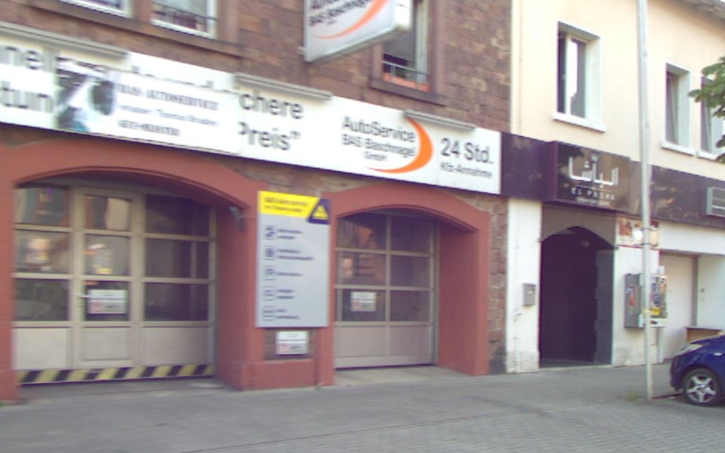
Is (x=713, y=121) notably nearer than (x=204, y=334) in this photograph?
No

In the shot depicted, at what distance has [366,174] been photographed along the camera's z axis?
39.6 feet

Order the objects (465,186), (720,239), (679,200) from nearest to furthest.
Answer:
(465,186) → (679,200) → (720,239)

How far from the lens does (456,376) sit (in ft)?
41.5

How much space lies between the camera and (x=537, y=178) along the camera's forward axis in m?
14.4

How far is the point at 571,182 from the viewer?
14.8 m

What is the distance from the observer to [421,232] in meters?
15.0

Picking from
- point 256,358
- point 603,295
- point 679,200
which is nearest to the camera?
point 256,358

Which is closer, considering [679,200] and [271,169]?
[271,169]

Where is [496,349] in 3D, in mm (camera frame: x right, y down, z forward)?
(2255, 2018, 13791)

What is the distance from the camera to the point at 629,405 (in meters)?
10.7

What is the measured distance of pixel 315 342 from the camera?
1129 cm

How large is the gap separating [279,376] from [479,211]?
4728 millimetres

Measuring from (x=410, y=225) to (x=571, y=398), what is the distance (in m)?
5.18

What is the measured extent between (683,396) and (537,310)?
5.33 meters

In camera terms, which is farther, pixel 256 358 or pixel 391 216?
pixel 391 216

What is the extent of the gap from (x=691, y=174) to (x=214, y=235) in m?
11.1

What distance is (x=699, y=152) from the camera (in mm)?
18482

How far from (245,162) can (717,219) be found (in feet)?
40.3

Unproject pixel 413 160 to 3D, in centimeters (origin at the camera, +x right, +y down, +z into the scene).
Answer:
(74, -94, 1246)

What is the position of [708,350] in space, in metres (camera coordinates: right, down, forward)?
(4.93, 1.73, 11.85)

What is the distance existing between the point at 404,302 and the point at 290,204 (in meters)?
5.25

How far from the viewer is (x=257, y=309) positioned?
10652 millimetres
